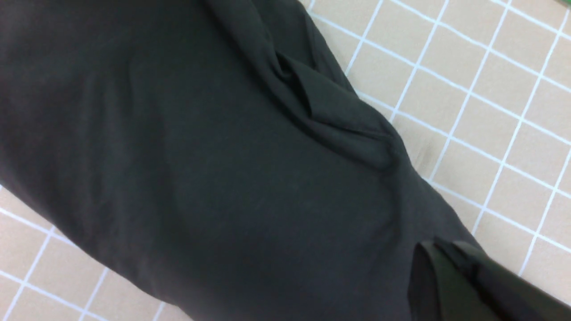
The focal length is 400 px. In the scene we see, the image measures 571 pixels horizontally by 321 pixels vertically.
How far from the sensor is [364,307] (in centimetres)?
30.0

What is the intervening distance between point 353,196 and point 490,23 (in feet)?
0.60

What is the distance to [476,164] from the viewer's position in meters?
0.32

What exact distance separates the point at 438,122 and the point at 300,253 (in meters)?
0.15

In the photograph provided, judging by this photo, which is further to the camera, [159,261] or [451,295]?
[159,261]

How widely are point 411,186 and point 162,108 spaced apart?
0.19 m

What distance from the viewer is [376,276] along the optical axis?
300mm

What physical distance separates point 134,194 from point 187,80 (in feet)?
0.30

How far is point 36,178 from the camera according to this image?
0.946 feet

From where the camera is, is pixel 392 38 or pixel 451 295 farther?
pixel 392 38

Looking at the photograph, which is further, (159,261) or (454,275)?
(159,261)

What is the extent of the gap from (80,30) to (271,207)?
7.52 inches

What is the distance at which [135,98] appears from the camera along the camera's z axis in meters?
0.29

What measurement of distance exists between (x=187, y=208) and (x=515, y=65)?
282mm

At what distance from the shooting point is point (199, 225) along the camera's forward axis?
0.960 feet

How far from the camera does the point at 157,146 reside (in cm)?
29.3

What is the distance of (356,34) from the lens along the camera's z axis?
0.32 meters

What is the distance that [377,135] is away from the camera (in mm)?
297

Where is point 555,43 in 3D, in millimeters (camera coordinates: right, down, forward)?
(222, -100, 331)

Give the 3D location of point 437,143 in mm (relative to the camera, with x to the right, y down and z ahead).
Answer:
(120, -16, 319)

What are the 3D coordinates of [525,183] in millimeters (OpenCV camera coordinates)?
(190, 15, 321)
